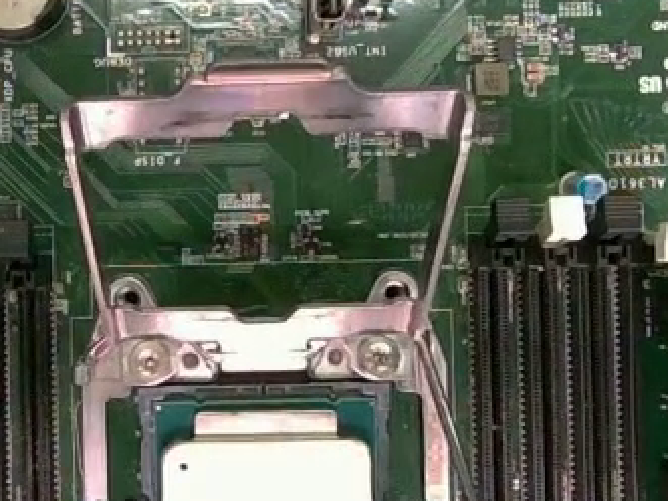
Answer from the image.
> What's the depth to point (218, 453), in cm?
The depth is 15.9 cm.
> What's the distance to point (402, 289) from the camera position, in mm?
About 171 mm from the camera.
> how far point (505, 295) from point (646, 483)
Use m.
Just about 0.046 m.
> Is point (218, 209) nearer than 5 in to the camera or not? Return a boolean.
false
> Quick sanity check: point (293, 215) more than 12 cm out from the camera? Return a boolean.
true
